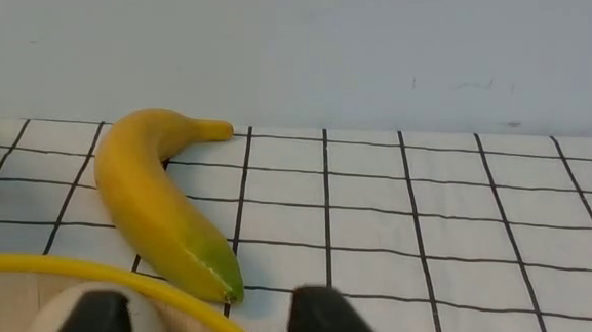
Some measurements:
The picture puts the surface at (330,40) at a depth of 58.6 centimeters.
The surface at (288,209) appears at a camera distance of 51.3 centimeters.
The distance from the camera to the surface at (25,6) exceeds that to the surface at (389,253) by 8.1 centimeters.
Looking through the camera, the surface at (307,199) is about 52.3 centimeters away.
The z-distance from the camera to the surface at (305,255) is 47.5 centimeters.
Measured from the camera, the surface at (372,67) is 59.6 centimeters away.
